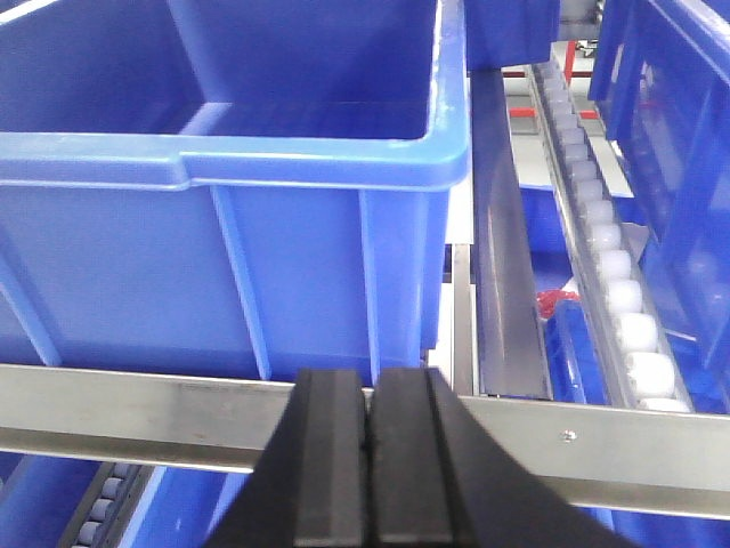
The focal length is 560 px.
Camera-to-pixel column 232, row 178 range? 24.3 centimetres
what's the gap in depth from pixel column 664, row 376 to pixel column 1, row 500 39.4 centimetres
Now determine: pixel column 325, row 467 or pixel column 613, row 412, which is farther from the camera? Pixel column 613, row 412
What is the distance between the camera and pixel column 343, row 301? 29.8 centimetres
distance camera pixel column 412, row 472 8.4 centimetres
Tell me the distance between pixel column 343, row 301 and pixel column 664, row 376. 20.9 centimetres
